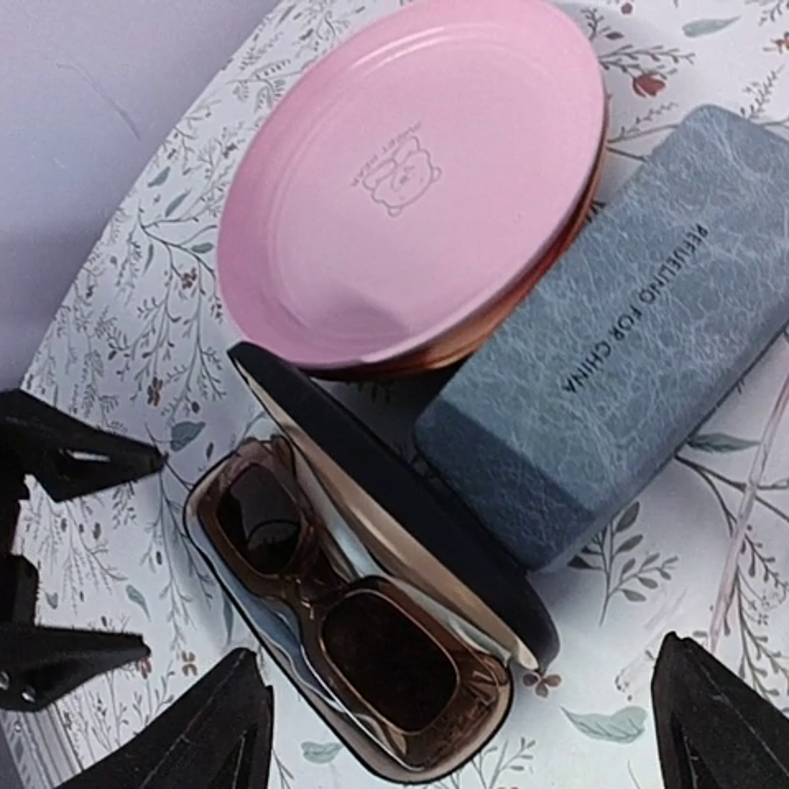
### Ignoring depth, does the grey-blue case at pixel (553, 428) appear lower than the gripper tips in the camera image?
No.

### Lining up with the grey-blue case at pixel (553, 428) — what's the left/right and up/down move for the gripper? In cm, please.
Right 2.7 cm and up 0.9 cm.

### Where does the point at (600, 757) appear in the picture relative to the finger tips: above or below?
Below.

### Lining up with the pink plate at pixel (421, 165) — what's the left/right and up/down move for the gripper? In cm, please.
Left 1.5 cm and up 7.8 cm.

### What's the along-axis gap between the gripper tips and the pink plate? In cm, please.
19.5 cm.

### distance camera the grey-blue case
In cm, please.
16.0 cm.

